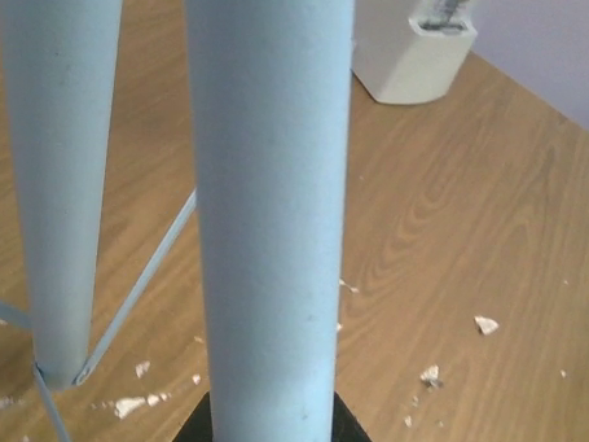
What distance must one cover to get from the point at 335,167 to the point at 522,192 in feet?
1.460

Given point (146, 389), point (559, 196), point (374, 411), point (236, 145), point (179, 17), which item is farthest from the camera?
point (559, 196)

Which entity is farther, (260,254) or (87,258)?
(87,258)

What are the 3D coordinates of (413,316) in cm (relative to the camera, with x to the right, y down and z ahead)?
(7.4, 6.0, 31.9)

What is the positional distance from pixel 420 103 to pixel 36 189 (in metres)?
0.414

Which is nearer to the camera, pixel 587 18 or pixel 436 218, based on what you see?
pixel 436 218

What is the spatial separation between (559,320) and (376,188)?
161 mm

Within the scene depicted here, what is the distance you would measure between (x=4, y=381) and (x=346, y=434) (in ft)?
0.655

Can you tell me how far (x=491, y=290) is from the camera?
0.359 m

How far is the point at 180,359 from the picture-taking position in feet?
0.814

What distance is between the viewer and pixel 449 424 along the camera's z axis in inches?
11.13

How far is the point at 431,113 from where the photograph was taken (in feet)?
1.538

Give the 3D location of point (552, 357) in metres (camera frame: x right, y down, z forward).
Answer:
(0.172, 0.091, 0.343)

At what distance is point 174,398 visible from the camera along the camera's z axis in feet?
0.773

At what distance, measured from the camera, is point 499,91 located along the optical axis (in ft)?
1.777

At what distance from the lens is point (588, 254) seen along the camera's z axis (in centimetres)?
42.8

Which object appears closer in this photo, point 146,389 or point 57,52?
point 57,52

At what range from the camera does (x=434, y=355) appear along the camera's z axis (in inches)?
12.09

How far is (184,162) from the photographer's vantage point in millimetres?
326

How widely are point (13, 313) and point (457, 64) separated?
0.406 metres

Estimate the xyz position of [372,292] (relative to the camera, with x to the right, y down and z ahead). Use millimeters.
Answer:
(48, 45, 319)

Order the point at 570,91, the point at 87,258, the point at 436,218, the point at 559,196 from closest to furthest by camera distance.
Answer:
the point at 87,258, the point at 436,218, the point at 559,196, the point at 570,91

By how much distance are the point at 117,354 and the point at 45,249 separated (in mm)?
135
